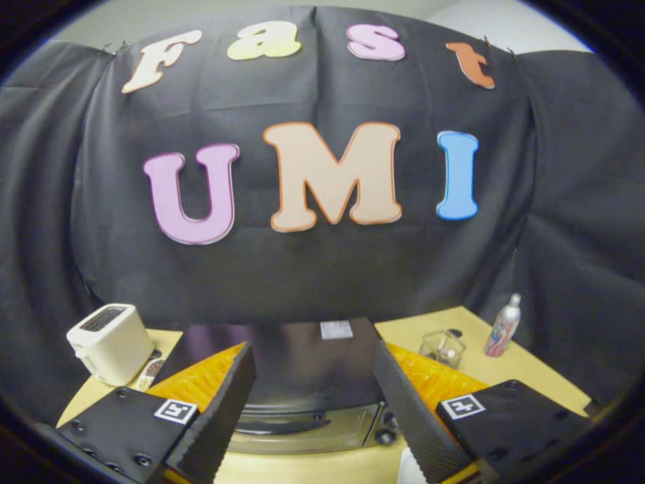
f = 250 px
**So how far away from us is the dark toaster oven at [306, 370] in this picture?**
266 mm

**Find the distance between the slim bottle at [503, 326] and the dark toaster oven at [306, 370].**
468 mm

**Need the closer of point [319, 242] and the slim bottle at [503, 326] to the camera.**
the slim bottle at [503, 326]

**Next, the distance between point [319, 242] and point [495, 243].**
609 mm

